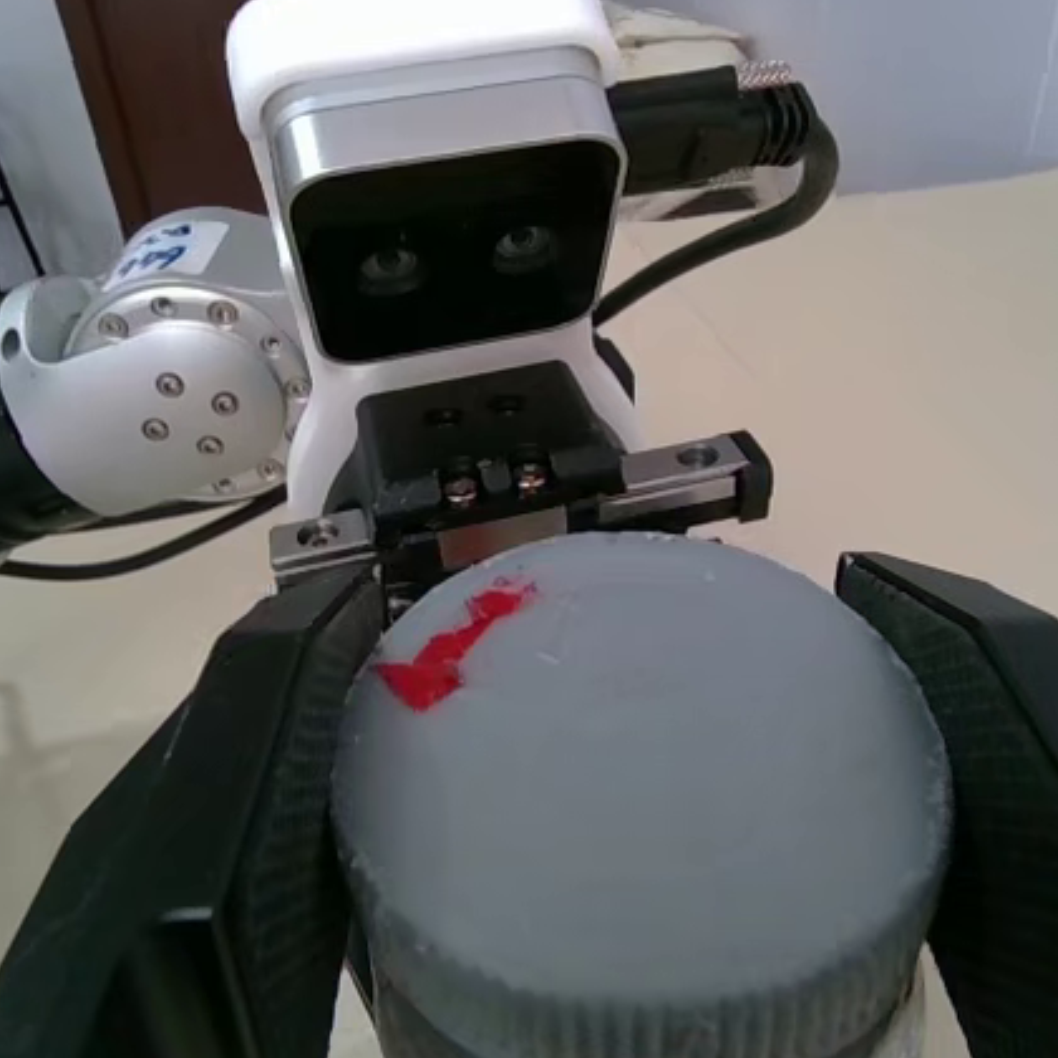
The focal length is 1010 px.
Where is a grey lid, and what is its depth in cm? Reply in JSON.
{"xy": [641, 830], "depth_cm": 6.9}
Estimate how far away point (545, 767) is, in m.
0.07
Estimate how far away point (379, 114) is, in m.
0.11
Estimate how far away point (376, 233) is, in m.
0.12
